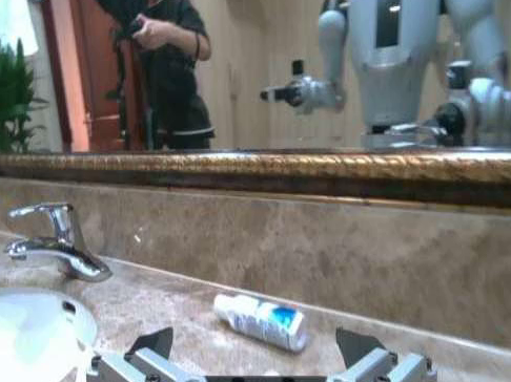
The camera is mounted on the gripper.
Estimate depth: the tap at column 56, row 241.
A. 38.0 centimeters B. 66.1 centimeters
B
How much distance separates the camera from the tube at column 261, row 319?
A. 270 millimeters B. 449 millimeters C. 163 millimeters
B
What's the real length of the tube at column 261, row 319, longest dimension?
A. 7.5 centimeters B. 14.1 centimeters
B
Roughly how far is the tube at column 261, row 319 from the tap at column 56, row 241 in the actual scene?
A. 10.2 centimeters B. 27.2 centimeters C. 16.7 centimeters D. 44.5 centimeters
D
